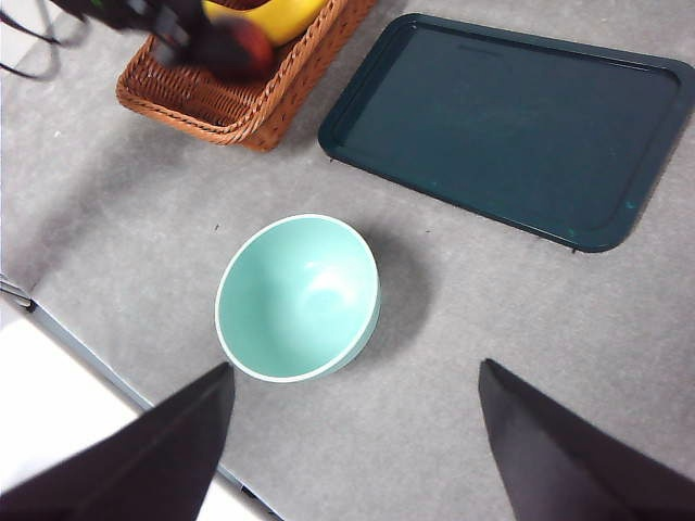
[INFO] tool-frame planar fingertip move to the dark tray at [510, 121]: 12.2 centimetres to the right / 3.4 centimetres up
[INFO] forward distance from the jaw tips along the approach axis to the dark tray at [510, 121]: 29.6 centimetres
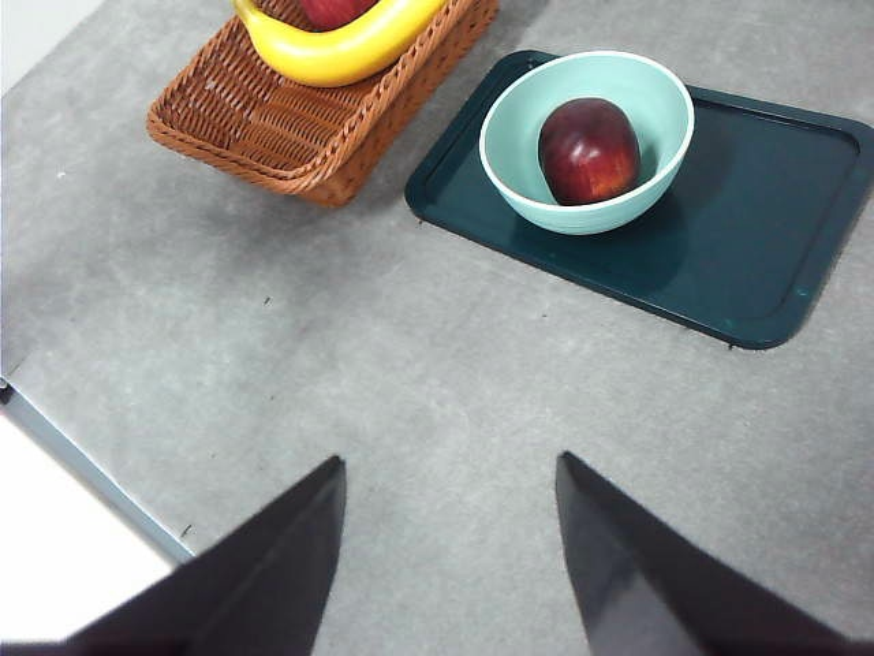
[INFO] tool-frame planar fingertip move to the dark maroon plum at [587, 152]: 7.8 centimetres to the right / 3.8 centimetres up
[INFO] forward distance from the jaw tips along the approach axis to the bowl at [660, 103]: 28.1 centimetres
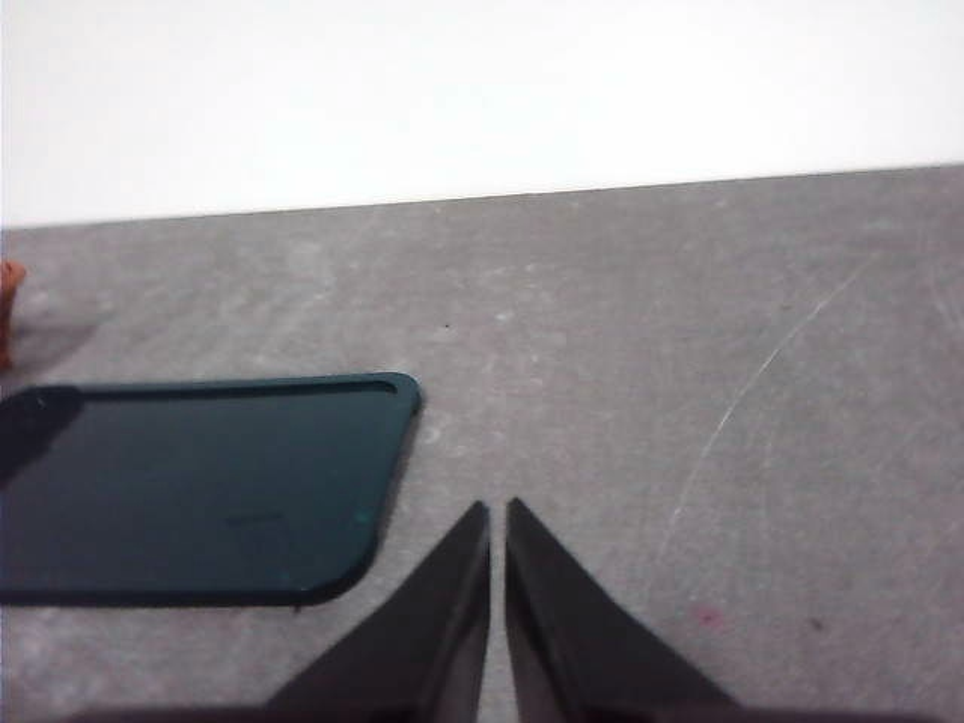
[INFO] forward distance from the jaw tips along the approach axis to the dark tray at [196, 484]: 19.2 centimetres
